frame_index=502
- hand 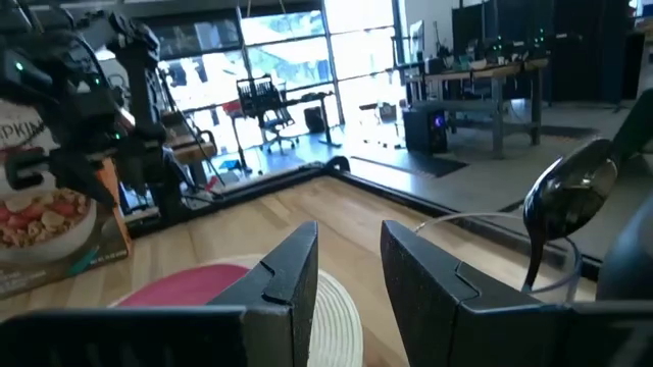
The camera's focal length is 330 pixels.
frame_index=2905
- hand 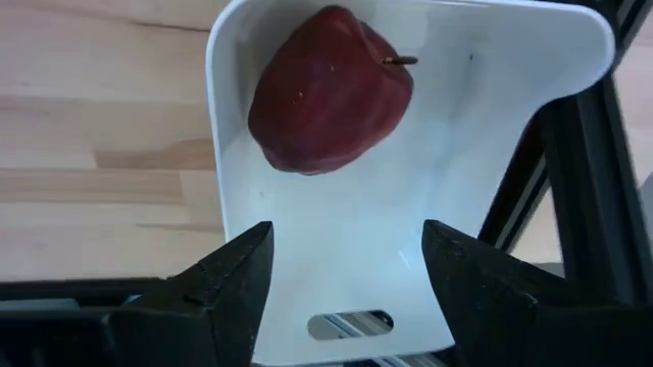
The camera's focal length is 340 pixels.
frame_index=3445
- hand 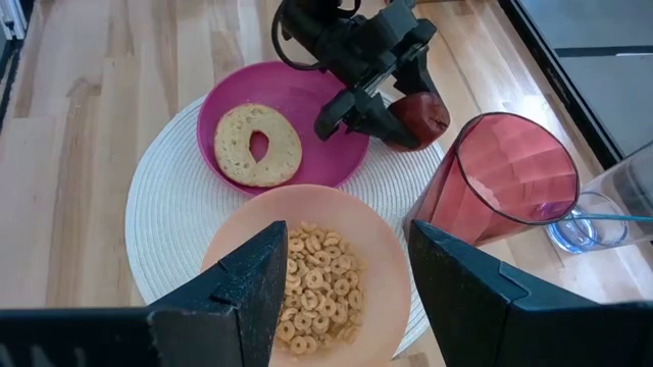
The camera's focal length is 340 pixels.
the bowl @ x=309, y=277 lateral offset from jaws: Left: 0.025 metres
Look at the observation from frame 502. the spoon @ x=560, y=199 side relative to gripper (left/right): Right
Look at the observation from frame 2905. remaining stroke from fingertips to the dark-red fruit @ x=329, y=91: 0.043 metres
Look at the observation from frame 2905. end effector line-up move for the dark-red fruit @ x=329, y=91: Left: 0.009 metres; up: 0.043 metres
